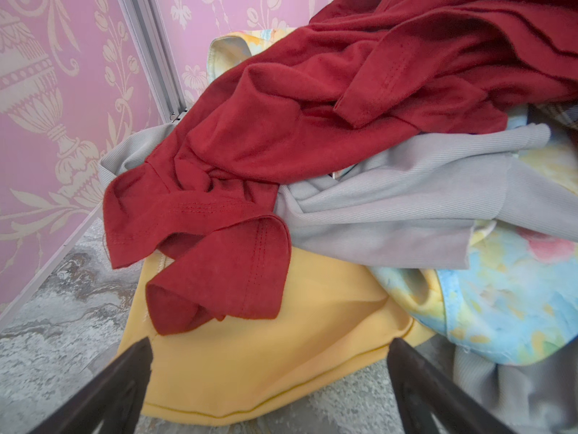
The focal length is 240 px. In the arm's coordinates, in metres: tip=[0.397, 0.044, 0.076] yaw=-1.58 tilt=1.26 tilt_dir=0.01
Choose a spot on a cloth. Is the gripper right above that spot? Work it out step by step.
Cloth: pixel (229, 371)
Where the gripper would land: (271, 387)
Error right in the picture ~ -0.025 m
Error up in the picture ~ 0.010 m
Picture right, in the arm's axes = (cos(yaw), sin(yaw)) = (cos(-1.58), sin(-1.58)) = (-0.009, -1.000)
Picture up, in the arm's axes = (-sin(yaw), cos(yaw)) = (1.000, -0.009)
Move = error right * picture right + error up * picture up = -0.025 * (-0.009, -1.000) + 0.010 * (1.000, -0.009) = (0.010, 0.025) m
Target = tip + move = (0.397, 0.044) + (0.010, 0.025) = (0.407, 0.069) m
Length of the move = sqrt(0.010**2 + 0.025**2) = 0.027 m
Lined up (within 0.02 m)? 0.027 >= 0.02, so no
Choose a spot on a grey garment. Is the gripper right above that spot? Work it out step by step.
Grey garment: pixel (395, 216)
Where the gripper would land: (271, 387)
Error right in the picture ~ 0.081 m
Error up in the picture ~ 0.078 m
Picture right, in the arm's axes = (cos(yaw), sin(yaw)) = (cos(-1.58), sin(-1.58)) = (-0.009, -1.000)
Picture up, in the arm's axes = (-sin(yaw), cos(yaw)) = (1.000, -0.009)
Move = error right * picture right + error up * picture up = 0.081 * (-0.009, -1.000) + 0.078 * (1.000, -0.009) = (0.077, -0.082) m
Target = tip + move = (0.397, 0.044) + (0.077, -0.082) = (0.474, -0.038) m
Length of the move = sqrt(0.077**2 + (-0.082)**2) = 0.112 m
Lined up (within 0.02 m)? 0.112 >= 0.02, so no
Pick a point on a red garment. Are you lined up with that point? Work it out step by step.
Red garment: pixel (393, 69)
Where the gripper would land: (271, 387)
Error right in the picture ~ 0.085 m
Error up in the picture ~ 0.141 m
Picture right, in the arm's axes = (cos(yaw), sin(yaw)) = (cos(-1.58), sin(-1.58)) = (-0.009, -1.000)
Picture up, in the arm's axes = (-sin(yaw), cos(yaw)) = (1.000, -0.009)
Move = error right * picture right + error up * picture up = 0.085 * (-0.009, -1.000) + 0.141 * (1.000, -0.009) = (0.140, -0.086) m
Target = tip + move = (0.397, 0.044) + (0.140, -0.086) = (0.537, -0.042) m
Length of the move = sqrt(0.140**2 + (-0.086)**2) = 0.164 m
Lined up (within 0.02 m)? 0.164 >= 0.02, so no
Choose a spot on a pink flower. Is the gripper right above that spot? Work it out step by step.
Pink flower: pixel (552, 250)
Where the gripper would land: (271, 387)
Error right in the picture ~ 0.166 m
Error up in the picture ~ 0.054 m
Picture right, in the arm's axes = (cos(yaw), sin(yaw)) = (cos(-1.58), sin(-1.58)) = (-0.009, -1.000)
Picture up, in the arm's axes = (-sin(yaw), cos(yaw)) = (1.000, -0.009)
Move = error right * picture right + error up * picture up = 0.166 * (-0.009, -1.000) + 0.054 * (1.000, -0.009) = (0.053, -0.166) m
Target = tip + move = (0.397, 0.044) + (0.053, -0.166) = (0.450, -0.122) m
Length of the move = sqrt(0.053**2 + (-0.166)**2) = 0.174 m
Lined up (within 0.02 m)? 0.174 >= 0.02, so no
